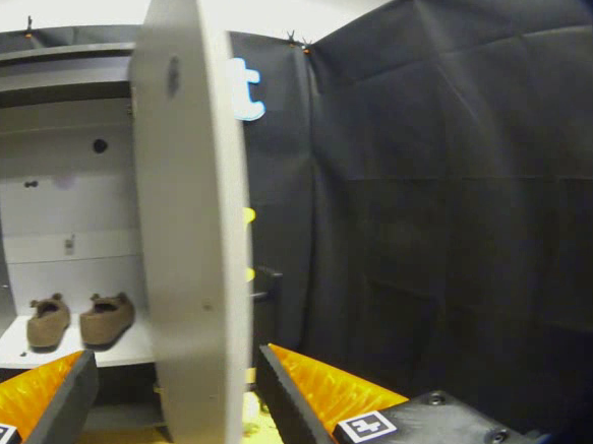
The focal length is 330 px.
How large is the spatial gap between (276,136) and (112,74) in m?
0.729

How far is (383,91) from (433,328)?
0.808 meters

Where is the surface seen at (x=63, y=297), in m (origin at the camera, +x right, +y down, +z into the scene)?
(-0.541, 0.221, 0.639)

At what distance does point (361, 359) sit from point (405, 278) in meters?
0.370

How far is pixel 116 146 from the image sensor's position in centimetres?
68.5

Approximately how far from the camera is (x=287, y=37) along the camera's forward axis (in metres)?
1.168

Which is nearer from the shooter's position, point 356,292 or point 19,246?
point 19,246

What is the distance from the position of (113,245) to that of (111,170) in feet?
0.689

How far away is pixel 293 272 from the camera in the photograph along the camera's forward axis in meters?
1.208

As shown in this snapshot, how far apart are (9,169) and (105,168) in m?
0.243

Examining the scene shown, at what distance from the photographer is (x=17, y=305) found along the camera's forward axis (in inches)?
22.61

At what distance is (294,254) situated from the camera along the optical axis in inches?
47.38

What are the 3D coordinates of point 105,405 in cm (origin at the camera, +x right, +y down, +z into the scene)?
(-36.7, 47.6, 53.4)

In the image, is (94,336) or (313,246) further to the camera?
(313,246)

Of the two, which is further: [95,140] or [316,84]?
[316,84]

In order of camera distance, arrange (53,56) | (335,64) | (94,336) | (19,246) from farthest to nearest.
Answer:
(335,64) > (19,246) > (94,336) > (53,56)

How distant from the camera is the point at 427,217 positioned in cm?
90.6

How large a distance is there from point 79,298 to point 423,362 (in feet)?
3.277

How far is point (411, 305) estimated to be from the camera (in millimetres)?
951

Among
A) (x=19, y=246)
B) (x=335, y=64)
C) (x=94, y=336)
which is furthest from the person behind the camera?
(x=335, y=64)

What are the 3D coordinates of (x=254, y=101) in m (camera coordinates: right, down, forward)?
(-0.120, -0.476, 1.080)

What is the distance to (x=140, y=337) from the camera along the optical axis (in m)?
0.571

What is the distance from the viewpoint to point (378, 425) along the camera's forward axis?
0.076m
